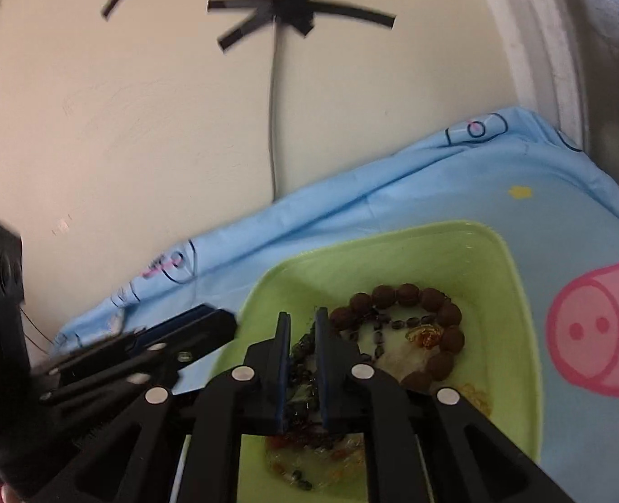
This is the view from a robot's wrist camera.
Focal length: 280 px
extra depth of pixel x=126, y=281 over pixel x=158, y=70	0.188m.
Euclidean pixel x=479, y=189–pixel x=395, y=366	0.186m.
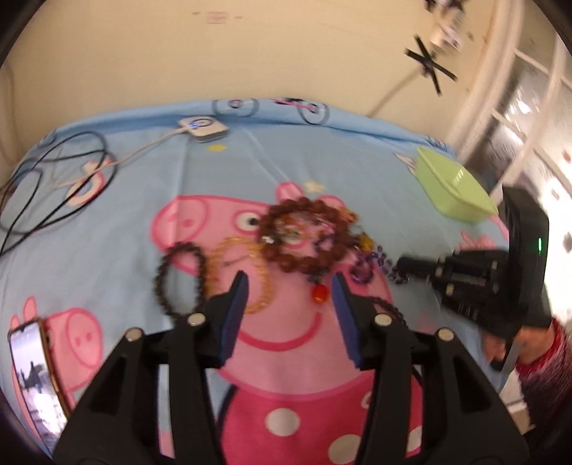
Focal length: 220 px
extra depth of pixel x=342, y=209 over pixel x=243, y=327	0.105m.
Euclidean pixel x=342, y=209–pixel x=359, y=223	0.026m.
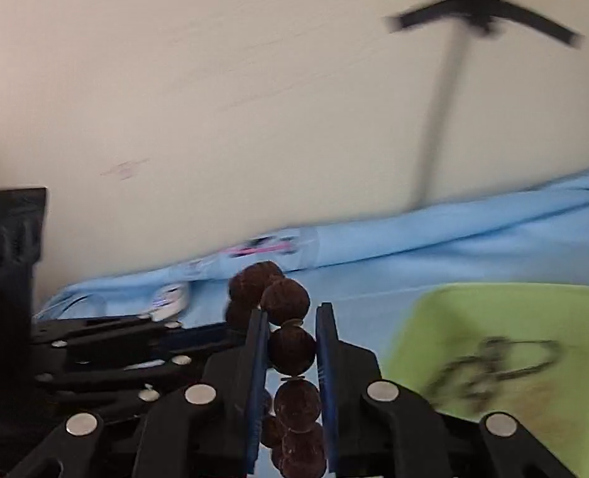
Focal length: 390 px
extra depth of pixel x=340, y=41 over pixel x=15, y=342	0.220m.
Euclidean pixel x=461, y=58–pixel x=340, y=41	0.116m.
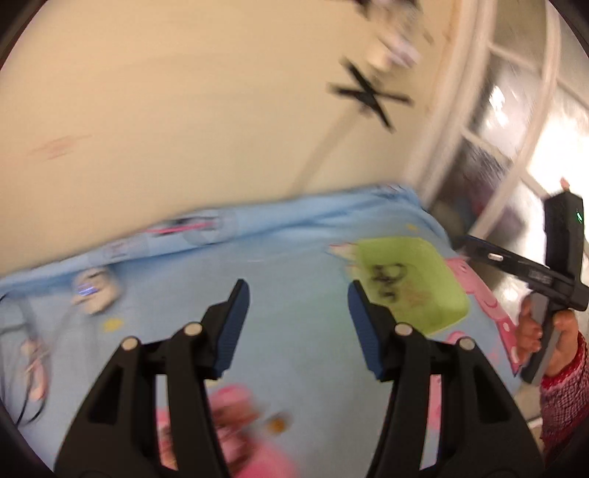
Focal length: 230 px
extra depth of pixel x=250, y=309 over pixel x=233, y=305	0.174m.
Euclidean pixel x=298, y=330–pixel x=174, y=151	0.275m.
